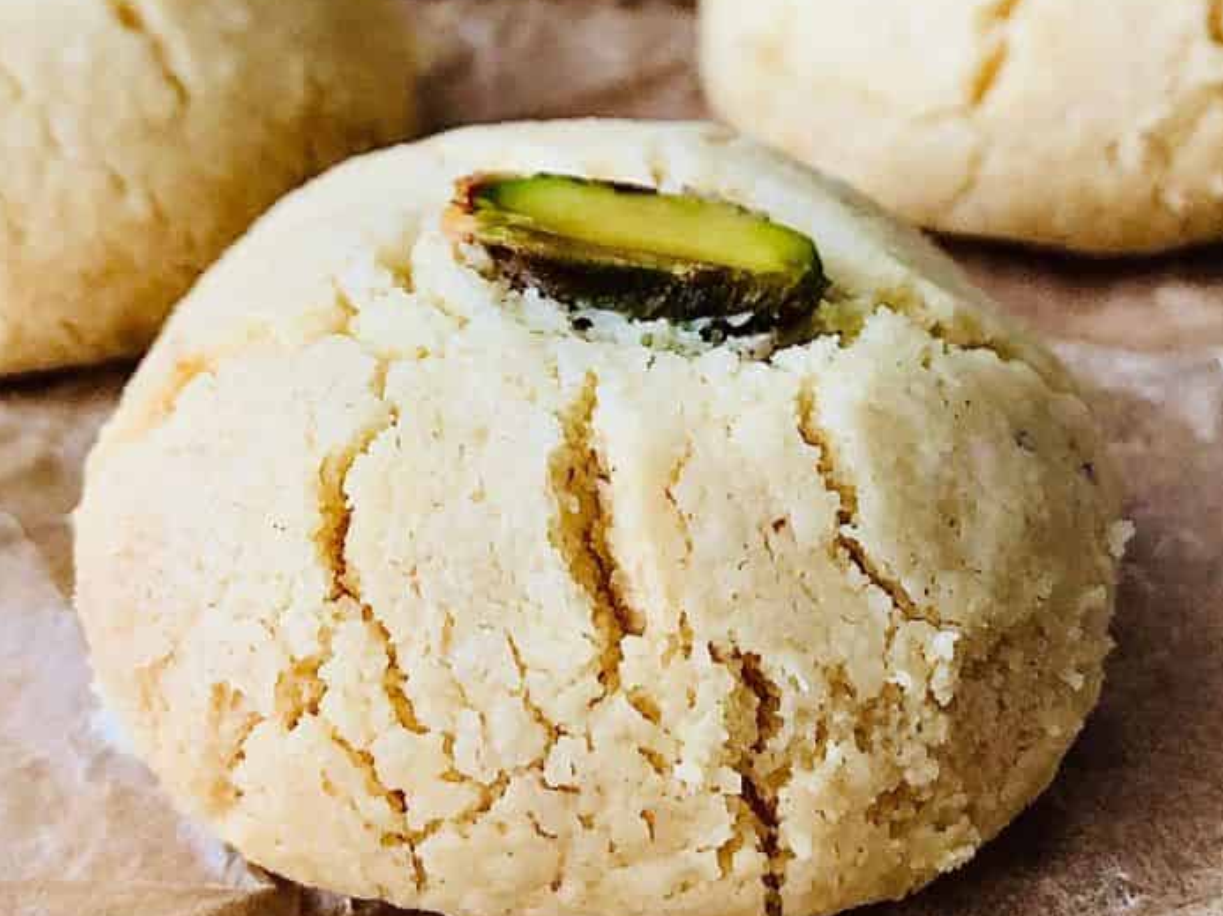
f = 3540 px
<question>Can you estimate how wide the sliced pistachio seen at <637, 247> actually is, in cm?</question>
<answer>0.6 cm.</answer>
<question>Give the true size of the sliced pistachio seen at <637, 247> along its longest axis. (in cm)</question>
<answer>1.7 cm.</answer>
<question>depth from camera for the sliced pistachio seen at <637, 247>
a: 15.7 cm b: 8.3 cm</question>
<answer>a</answer>
